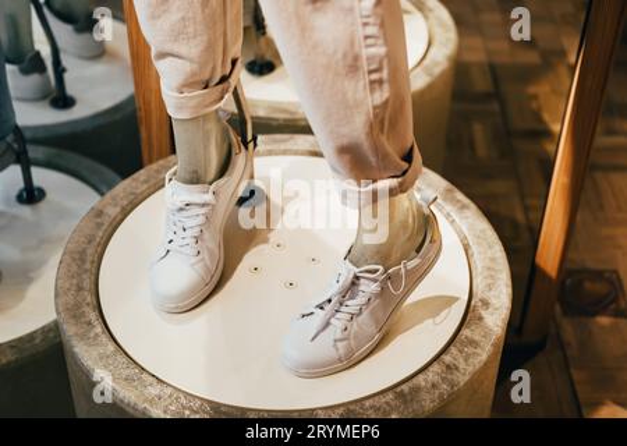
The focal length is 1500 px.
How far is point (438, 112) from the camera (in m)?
2.235
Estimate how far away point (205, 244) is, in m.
1.823
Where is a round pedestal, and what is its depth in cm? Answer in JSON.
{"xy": [266, 303], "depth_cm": 184.2}
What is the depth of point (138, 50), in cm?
201.2
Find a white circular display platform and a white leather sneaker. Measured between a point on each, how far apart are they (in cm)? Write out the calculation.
White circular display platform: at (269, 307), depth ≈ 183.7 cm
White leather sneaker: at (357, 310), depth ≈ 173.3 cm
Gap across the image ≈ 10.5 cm
Depth gap = 183.7 − 173.3 = 10.4 cm
Distance = √(gap across the image² + depth gap²) = √(10.5² + 10.4²) = 14.8 cm
